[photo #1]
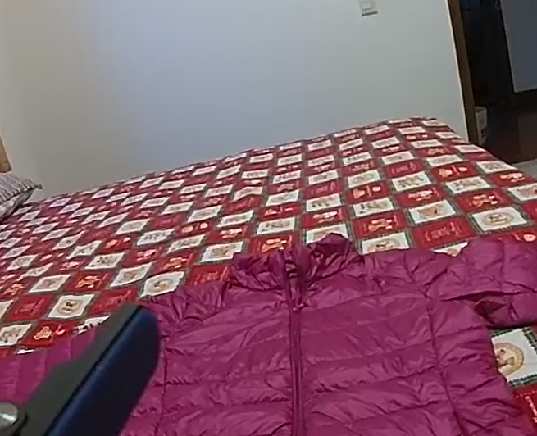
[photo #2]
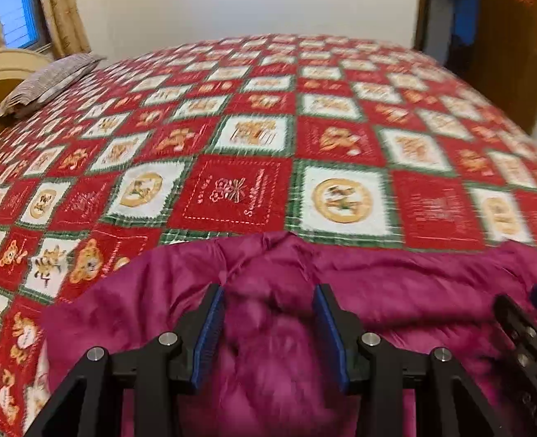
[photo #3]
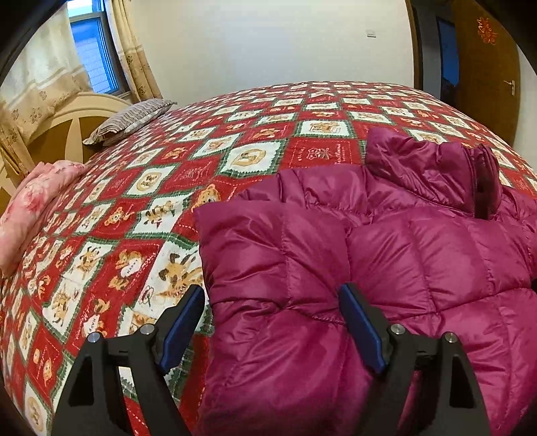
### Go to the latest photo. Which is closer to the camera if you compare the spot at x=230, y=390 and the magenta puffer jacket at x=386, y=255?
Between the spot at x=230, y=390 and the magenta puffer jacket at x=386, y=255, the one that comes first in depth is the spot at x=230, y=390.

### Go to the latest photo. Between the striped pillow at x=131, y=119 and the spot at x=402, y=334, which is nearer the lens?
The nearer to the camera, of the spot at x=402, y=334 and the striped pillow at x=131, y=119, is the spot at x=402, y=334.

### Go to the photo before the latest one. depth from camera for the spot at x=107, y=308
The spot at x=107, y=308 is at a depth of 0.12 m.

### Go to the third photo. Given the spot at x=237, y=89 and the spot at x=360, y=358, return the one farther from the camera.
Between the spot at x=237, y=89 and the spot at x=360, y=358, the object deeper in the scene is the spot at x=237, y=89.

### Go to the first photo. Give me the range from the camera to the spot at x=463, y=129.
From where the picture was taken, the spot at x=463, y=129 is about 2.58 m away.

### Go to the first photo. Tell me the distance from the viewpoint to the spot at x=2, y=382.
The spot at x=2, y=382 lies at roughly 0.64 m from the camera.

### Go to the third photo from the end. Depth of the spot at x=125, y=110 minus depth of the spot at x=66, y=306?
The distance from the camera to the spot at x=125, y=110 minus the distance to the spot at x=66, y=306 comes out to 1.69 m.

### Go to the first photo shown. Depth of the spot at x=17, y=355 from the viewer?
The z-distance from the camera to the spot at x=17, y=355 is 0.71 m.

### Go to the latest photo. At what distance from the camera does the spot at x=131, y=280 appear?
The camera sees the spot at x=131, y=280 at a depth of 0.16 m.

